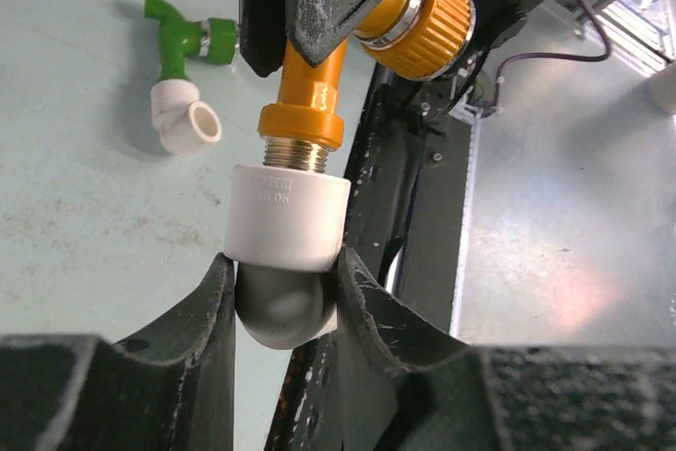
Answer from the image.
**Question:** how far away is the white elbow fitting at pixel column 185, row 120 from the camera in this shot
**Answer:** 0.316 metres

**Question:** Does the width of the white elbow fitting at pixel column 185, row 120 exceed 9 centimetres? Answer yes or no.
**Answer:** no

